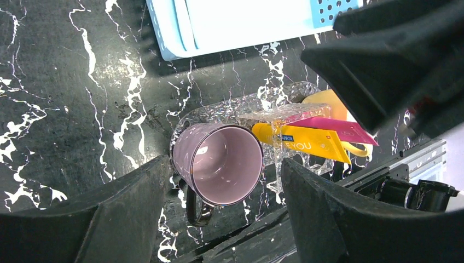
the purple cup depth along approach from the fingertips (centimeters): 10.1
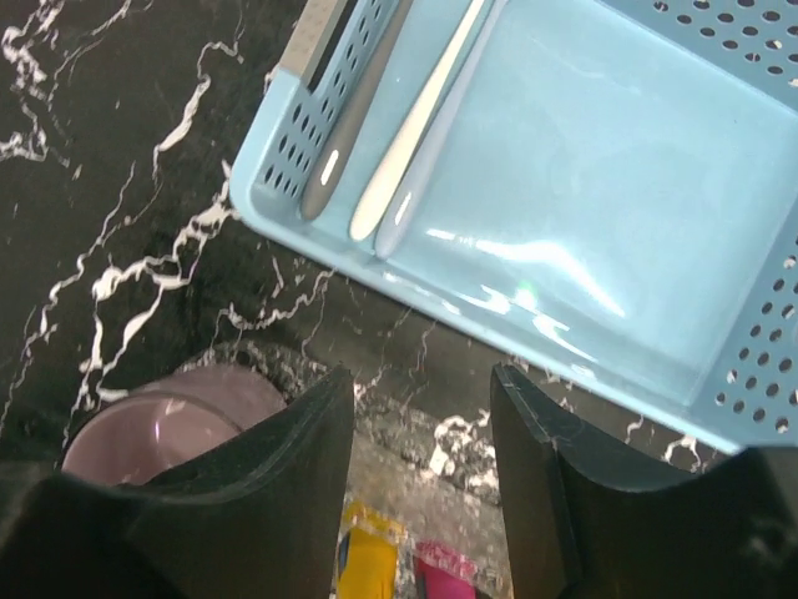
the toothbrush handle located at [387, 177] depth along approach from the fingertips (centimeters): 17.0
